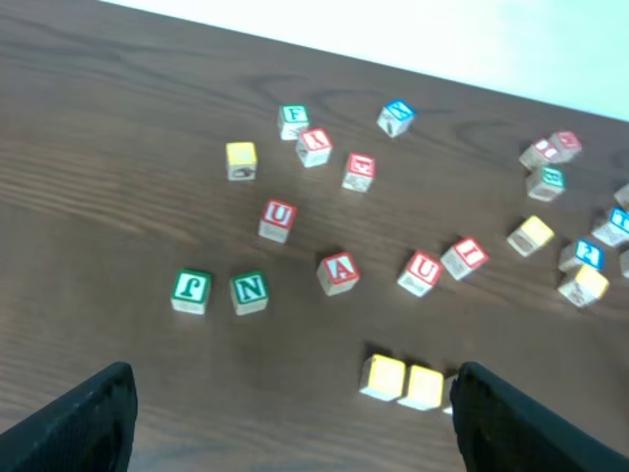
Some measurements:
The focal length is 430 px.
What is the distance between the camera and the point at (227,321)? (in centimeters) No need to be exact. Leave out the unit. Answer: 40
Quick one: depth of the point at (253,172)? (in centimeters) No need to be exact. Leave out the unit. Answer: 48
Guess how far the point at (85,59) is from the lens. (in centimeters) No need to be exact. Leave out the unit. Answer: 53
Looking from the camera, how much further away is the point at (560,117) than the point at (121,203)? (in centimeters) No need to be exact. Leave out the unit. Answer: 21
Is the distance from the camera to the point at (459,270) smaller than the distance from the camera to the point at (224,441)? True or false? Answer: False
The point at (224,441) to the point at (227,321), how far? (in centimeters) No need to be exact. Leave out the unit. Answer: 10
